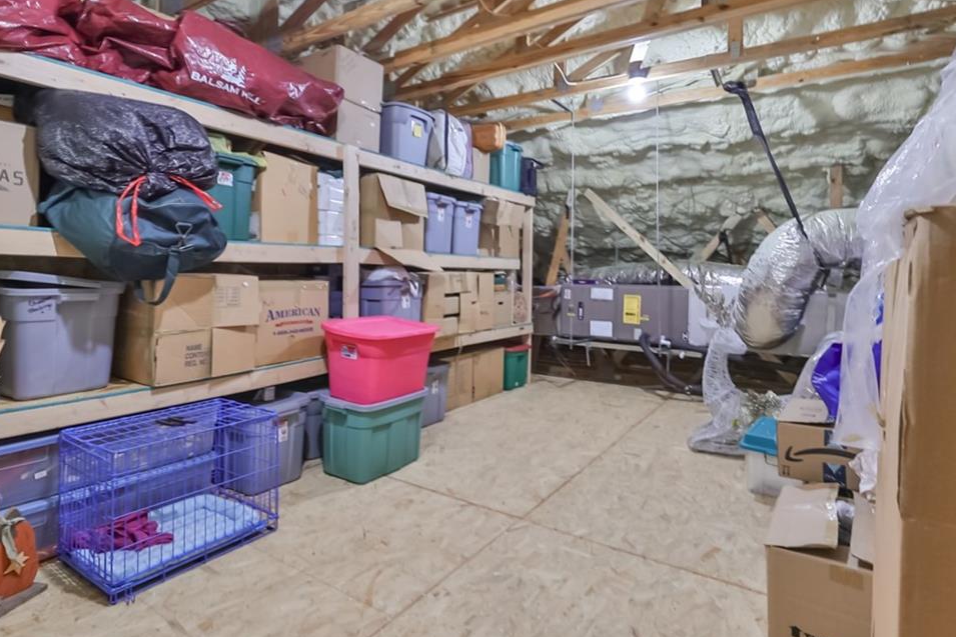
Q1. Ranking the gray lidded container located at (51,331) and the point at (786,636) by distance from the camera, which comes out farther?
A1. the gray lidded container located at (51,331)

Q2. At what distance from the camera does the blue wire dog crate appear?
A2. 6.5 ft

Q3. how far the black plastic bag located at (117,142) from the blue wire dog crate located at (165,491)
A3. 3.6 ft

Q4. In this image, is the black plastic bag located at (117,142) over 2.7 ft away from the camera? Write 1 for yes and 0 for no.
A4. 1

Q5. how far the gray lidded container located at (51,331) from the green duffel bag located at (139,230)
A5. 1.3 ft

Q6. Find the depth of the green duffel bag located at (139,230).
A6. 6.0 ft

